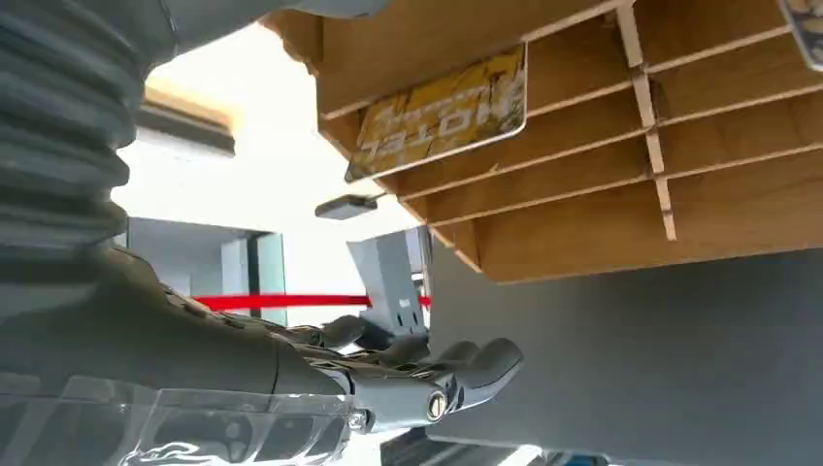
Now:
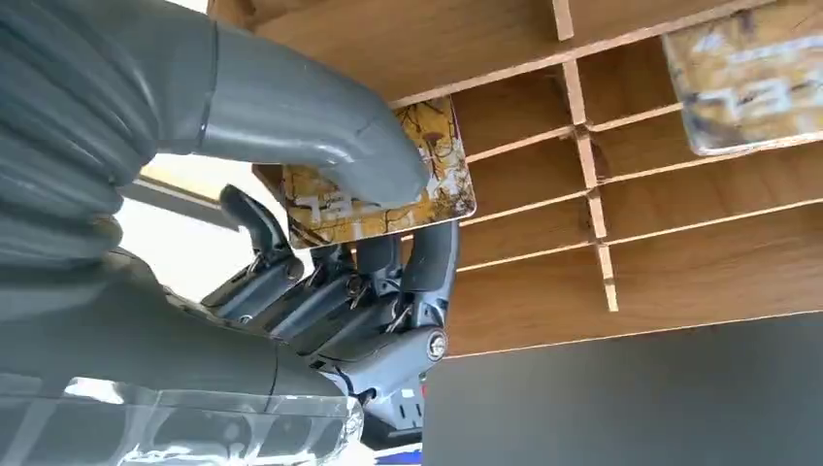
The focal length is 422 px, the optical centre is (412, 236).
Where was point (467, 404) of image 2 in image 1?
[475, 324]
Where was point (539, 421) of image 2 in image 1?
[546, 341]
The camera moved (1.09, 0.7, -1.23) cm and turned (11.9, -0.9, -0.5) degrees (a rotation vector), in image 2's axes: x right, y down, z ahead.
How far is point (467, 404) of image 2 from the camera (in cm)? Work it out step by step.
Same point in image 1: (475, 324)
Lens distortion: small
Corrected for the turn = (475, 324) rotated by (-11.9, 0.9, 0.5) degrees = (485, 422)
Parallax in x = 485 - 467 = 18 px
Pixels from centre = 485 - 412 = 73 px
Depth = (focal length * move right - pixels from centre * move ahead) / parallax = (422 * 1.09 - 73 * (-1.23)) / 18 = (459.98 - (-89.79)) / 18 = 549.77 / 18 = 30.5 cm
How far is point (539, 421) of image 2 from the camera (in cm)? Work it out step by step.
Same point in image 1: (546, 341)
Lens distortion: small
Corrected for the turn = (546, 341) rotated by (-11.9, 0.9, 0.5) degrees = (563, 443)
Parallax in x = 563 - 539 = 24 px
Pixels from centre = 563 - 412 = 151 px
Depth = (focal length * move right - pixels from centre * move ahead) / parallax = (422 * 1.09 - 151 * (-1.23)) / 24 = (459.98 - (-185.73)) / 24 = 645.71 / 24 = 26.9 cm
